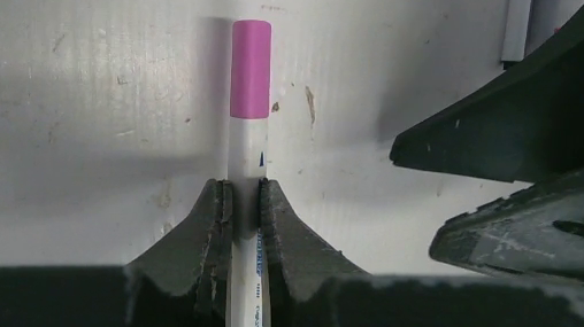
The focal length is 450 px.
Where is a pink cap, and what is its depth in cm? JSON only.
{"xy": [252, 33], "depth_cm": 13.6}
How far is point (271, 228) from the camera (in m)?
0.100
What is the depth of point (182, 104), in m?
0.151
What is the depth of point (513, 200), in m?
0.132
